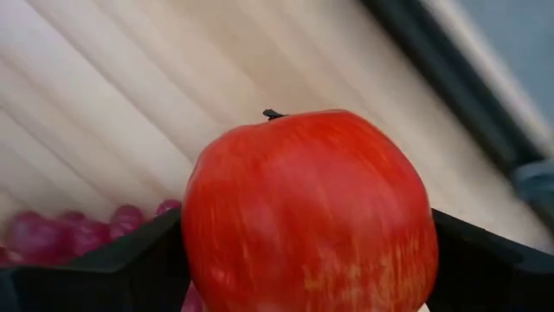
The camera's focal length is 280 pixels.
**How far does the camera sit from the spot at pixel (473,110)? Give it in m.**
0.176

**Which object lies further away from the lens, the spot at pixel (85,160) or the red apple at pixel (307,212)?**
spot at pixel (85,160)

**Camera distance of the spot at pixel (363,83)? Give it in m.**
0.170

**What is the depth value of the spot at pixel (318,74)? Give it in m.**
0.168

**Camera-wise, the spot at pixel (74,193) or the spot at pixel (298,230), which is closer?**
spot at pixel (298,230)

**Quick one: depth of the spot at pixel (163,243)? Give it in m.**
0.070

**how far the spot at pixel (298,230) from the red apple at pixel (307,212)
Give it in m.**
0.005

